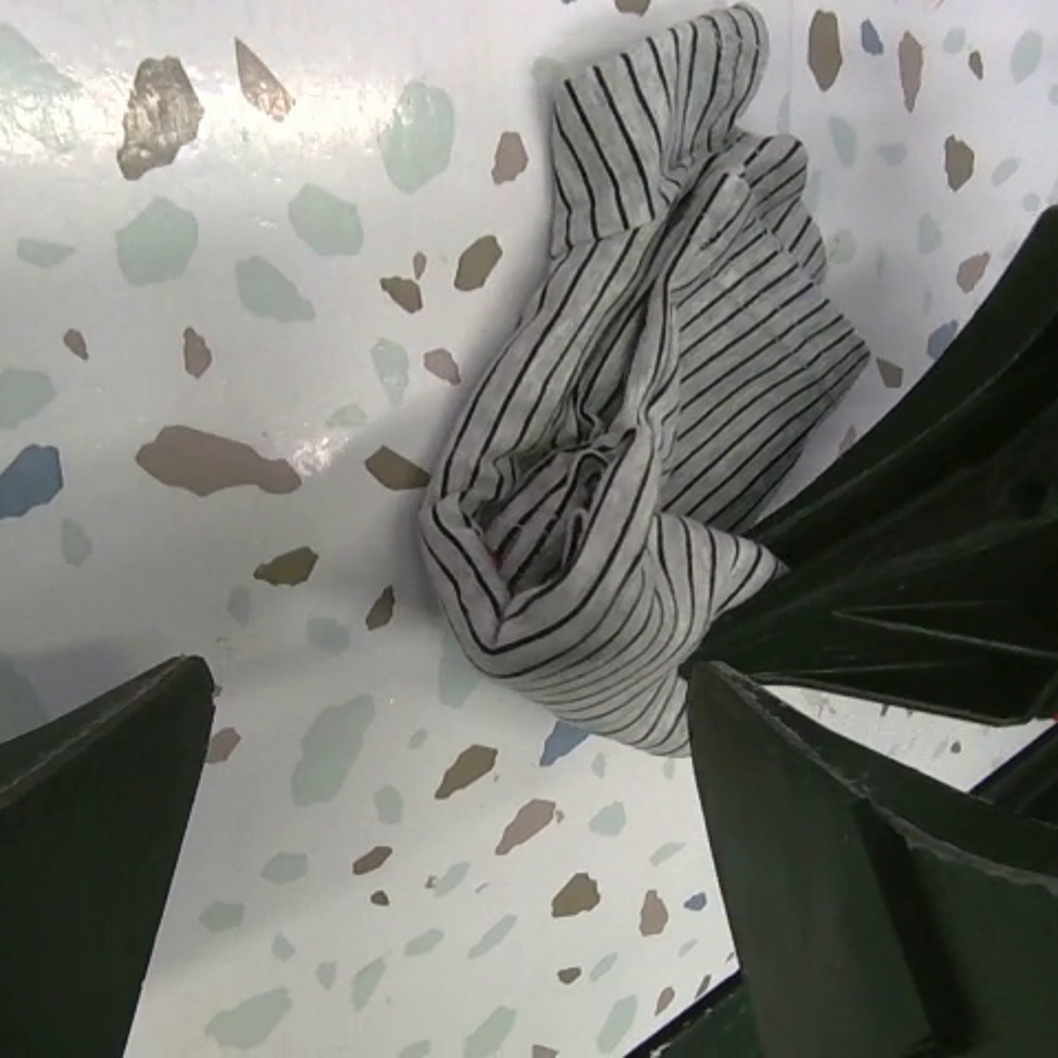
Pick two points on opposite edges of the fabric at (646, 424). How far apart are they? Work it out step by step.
Real span: about 16.8 cm
Edges: (554, 713), (766, 54)
Apparent span = sqrt((766 - 554)^2 + (713 - 54)^2) = 692 px
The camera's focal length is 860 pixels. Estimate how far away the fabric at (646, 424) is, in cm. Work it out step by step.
Distance from the camera = focal length * real span / apparent span = 860 * 16.8 / 692 = 20.9 cm
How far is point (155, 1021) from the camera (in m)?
0.185
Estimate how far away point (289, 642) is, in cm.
18.1
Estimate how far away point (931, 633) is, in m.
0.189
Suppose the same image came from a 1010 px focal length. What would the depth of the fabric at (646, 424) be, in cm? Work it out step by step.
Distance from the camera = focal length * real span / apparent span = 1010 * 16.8 / 692 = 24.5 cm
